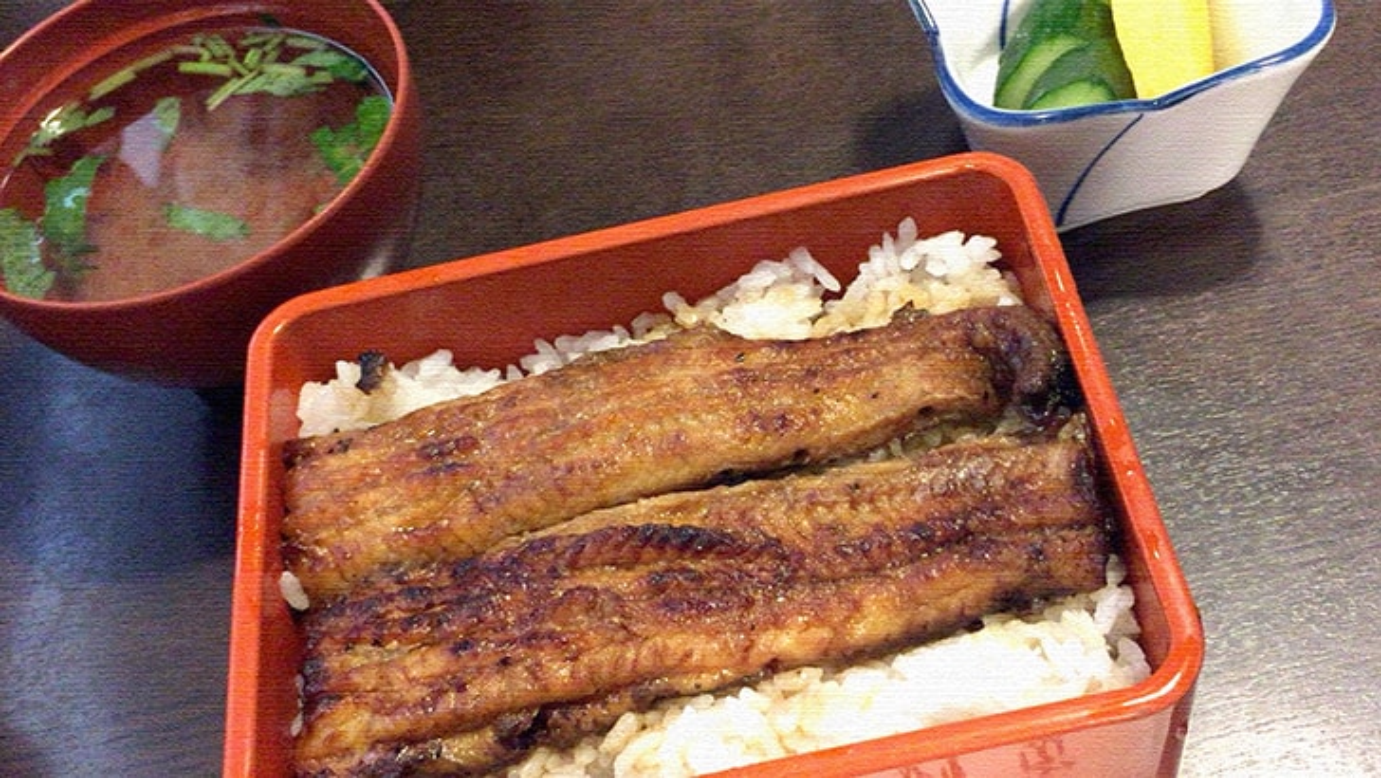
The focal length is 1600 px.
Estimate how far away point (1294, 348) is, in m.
0.342
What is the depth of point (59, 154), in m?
0.339
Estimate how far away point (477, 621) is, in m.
0.287
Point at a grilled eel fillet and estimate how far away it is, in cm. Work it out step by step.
Pixel: (642, 431)
Endpoints: (289, 517), (1057, 340)
Size in pixels = √((1057 - 289)² + (517 - 340)²) = 788 px
Physical size ≈ 15.0 cm
Depth = focal length × physical size / size in pixels = 1600 × 15.0 / 788 = 30.5 cm
